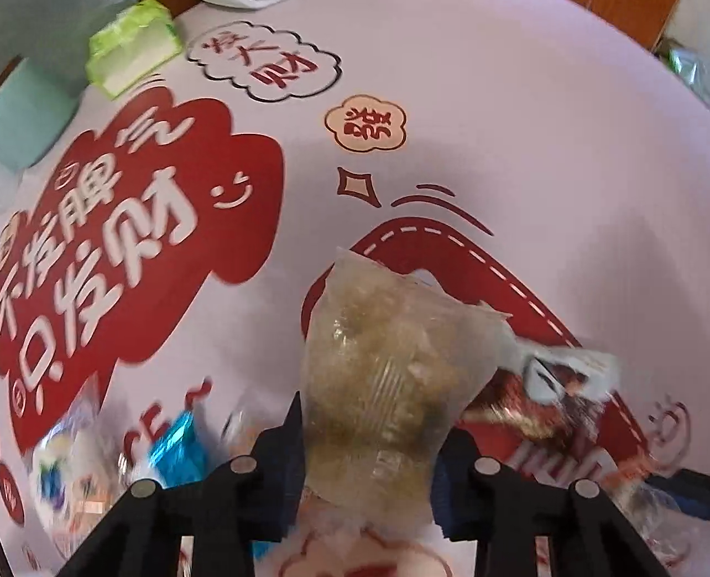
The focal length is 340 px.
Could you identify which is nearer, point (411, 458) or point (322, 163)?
point (411, 458)

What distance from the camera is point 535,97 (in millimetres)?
193

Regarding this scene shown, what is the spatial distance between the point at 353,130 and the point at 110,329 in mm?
191

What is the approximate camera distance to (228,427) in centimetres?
14.5

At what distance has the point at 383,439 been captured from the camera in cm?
9.0

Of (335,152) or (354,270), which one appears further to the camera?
(335,152)

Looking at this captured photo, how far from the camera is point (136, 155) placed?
0.21 m

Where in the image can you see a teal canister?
[25, 113]

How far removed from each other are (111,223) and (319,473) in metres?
0.22

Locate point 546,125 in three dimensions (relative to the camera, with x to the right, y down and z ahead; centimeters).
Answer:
(12.7, -11.2, 18.4)

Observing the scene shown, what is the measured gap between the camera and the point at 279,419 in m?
0.14

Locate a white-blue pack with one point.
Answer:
(63, 456)

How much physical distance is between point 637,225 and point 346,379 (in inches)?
7.94

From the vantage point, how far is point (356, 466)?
9.2cm

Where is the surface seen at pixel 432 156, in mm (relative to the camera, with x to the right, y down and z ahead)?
(44, -75, 180)

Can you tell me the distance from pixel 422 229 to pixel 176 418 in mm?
158

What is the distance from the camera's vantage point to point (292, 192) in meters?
0.18

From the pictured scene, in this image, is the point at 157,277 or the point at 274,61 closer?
the point at 157,277

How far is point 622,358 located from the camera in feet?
0.44
